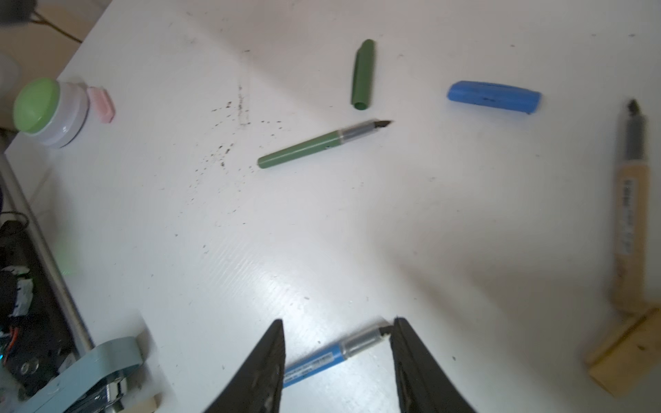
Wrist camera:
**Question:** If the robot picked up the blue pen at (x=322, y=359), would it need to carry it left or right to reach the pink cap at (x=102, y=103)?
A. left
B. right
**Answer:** A

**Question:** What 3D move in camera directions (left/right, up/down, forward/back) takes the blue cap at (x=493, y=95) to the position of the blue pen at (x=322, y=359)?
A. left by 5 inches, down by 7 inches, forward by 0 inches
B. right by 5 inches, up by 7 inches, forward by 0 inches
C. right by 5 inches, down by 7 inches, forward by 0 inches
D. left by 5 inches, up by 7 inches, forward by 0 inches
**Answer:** A

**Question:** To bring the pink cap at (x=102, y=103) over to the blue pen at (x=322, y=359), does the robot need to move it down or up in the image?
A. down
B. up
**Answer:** A

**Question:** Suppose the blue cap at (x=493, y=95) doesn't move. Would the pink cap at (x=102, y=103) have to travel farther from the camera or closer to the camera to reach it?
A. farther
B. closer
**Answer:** B

